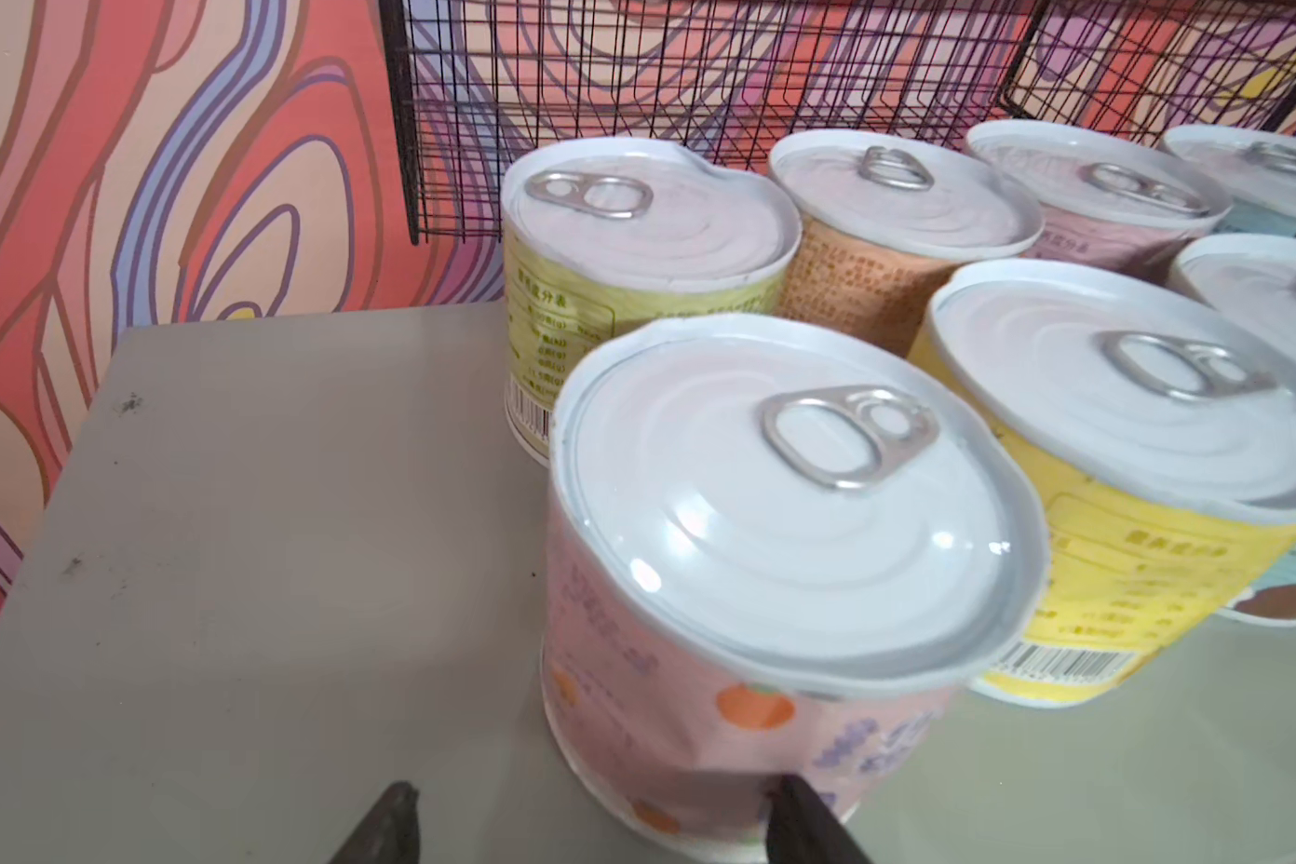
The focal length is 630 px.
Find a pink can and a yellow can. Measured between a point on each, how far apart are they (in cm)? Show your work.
Pink can: pixel (776, 573), depth ≈ 7.9 cm
Yellow can: pixel (1145, 455), depth ≈ 10.7 cm
Gap across the image ≈ 7.3 cm
Depth gap = 10.7 - 7.9 = 2.8 cm
Straight-line distance = √(gap across the image² + depth gap²) = √(7.3² + 2.8²) = 7.8 cm
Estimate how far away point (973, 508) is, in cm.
8.9
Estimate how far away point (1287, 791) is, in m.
0.130
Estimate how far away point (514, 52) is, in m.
0.358
